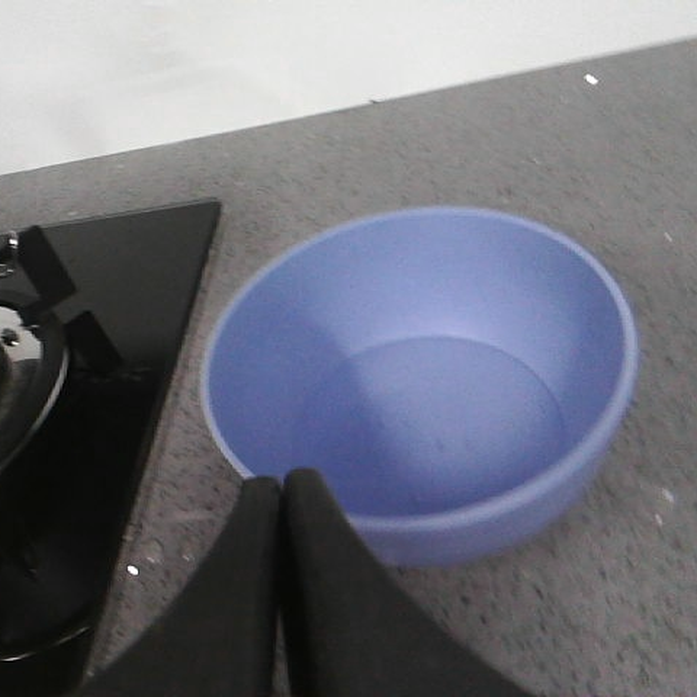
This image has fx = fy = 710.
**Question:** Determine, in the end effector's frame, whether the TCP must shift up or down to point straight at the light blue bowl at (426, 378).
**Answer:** Move down.

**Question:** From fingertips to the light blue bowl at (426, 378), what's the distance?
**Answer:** 20.5 cm, roughly.

